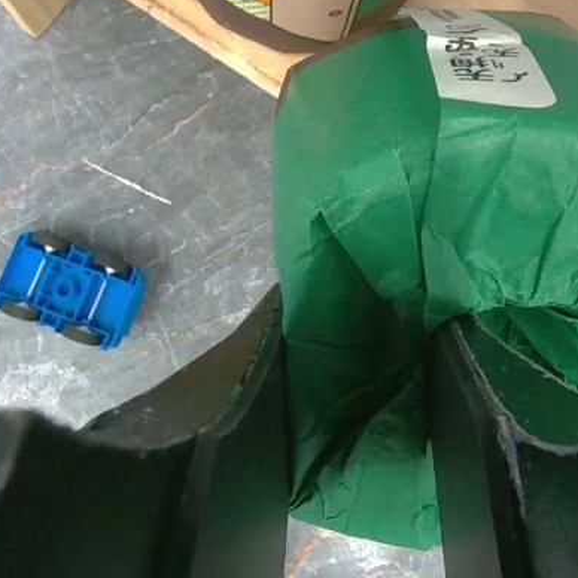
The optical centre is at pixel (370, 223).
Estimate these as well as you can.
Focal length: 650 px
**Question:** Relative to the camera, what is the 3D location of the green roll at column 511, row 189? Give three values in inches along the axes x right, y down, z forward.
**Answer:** (0.9, -0.2, 4.3)

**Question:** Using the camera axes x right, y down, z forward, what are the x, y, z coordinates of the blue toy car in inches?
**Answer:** (-7.8, 1.7, 16.6)

